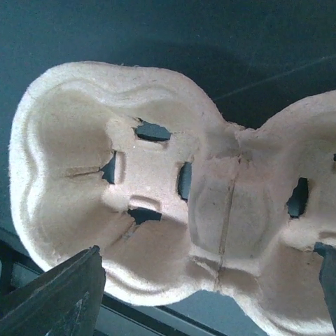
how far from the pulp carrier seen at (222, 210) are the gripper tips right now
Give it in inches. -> 0.8
